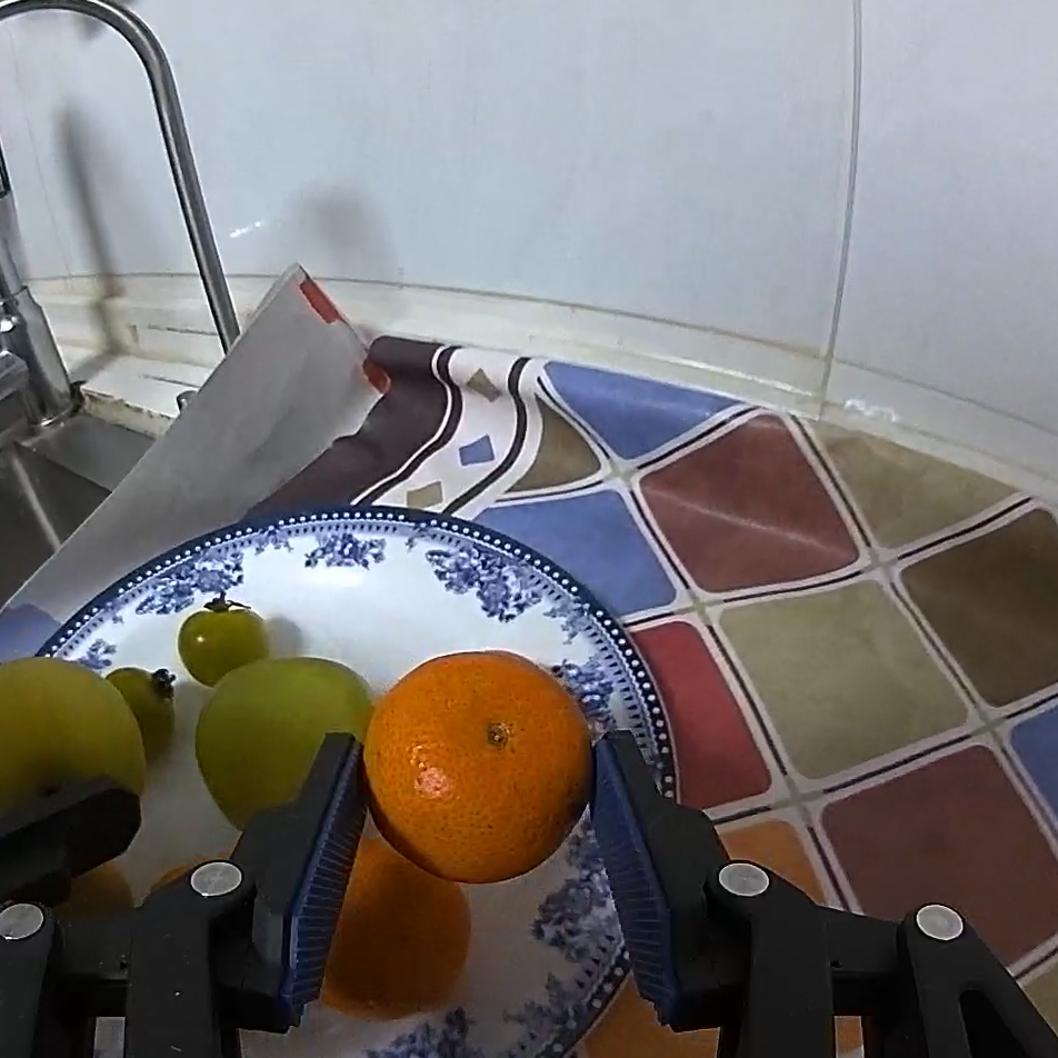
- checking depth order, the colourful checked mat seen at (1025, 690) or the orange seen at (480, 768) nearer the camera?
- The orange
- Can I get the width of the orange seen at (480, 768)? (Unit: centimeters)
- 3.8 cm
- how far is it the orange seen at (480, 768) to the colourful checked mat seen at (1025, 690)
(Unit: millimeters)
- 196 mm
